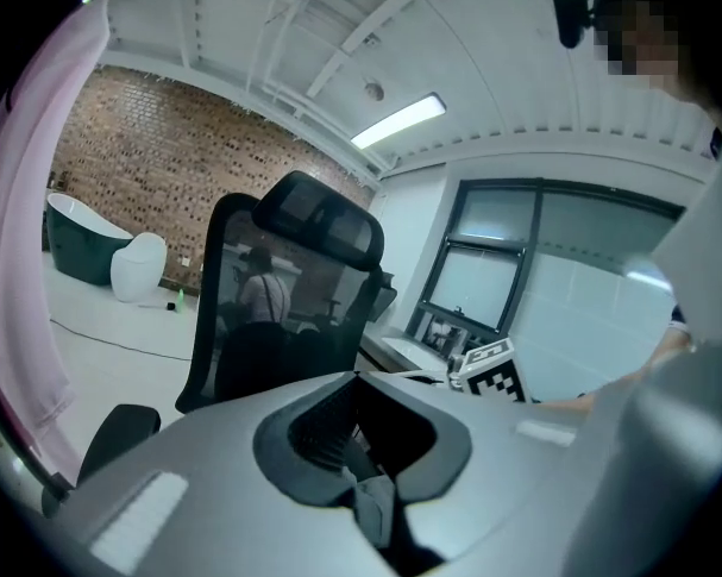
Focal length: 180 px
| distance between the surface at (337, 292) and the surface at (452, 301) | 1.69 meters |
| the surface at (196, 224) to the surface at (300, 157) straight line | 1.59 meters |
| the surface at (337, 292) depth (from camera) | 0.53 meters |
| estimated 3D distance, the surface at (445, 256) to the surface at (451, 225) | 0.41 meters |
